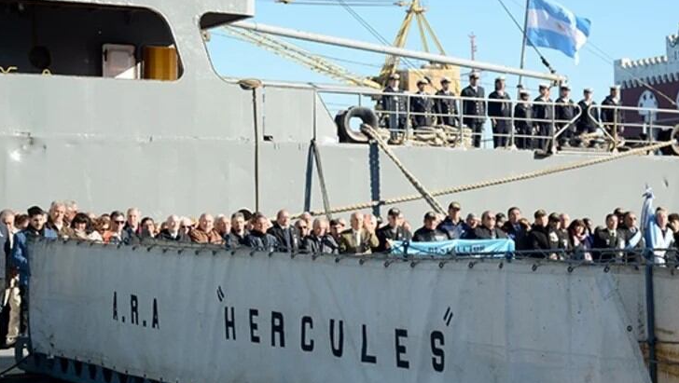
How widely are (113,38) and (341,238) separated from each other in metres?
5.05

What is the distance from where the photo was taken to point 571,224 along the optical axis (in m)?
18.5

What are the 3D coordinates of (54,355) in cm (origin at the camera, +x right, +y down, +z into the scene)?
(-261, 150, 1302)

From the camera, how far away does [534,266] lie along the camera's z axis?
7406mm

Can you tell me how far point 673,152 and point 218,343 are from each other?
1441 centimetres

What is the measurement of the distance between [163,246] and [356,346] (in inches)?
117

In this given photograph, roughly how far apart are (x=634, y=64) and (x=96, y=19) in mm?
47783

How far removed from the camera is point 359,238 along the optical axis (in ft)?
52.4

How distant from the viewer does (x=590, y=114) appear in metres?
21.9

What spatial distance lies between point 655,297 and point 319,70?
16858 mm

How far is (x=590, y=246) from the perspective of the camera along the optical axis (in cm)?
1825

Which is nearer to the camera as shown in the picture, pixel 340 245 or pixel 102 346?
pixel 102 346

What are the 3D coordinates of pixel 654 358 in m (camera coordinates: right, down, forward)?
(1.70, 0.90, 7.63)

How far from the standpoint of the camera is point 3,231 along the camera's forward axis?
14231 millimetres

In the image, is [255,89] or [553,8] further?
[553,8]

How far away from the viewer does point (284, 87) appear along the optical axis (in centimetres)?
1887

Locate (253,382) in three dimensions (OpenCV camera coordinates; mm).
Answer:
(-595, 1318, 9787)

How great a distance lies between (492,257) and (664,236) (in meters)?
11.5

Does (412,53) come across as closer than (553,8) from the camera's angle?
Yes

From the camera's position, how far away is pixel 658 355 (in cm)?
763

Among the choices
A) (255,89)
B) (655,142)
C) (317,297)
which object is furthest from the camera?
(655,142)

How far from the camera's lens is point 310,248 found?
1497 cm

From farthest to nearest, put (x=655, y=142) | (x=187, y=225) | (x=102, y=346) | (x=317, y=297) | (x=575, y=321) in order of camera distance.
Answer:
(x=655, y=142), (x=187, y=225), (x=102, y=346), (x=317, y=297), (x=575, y=321)
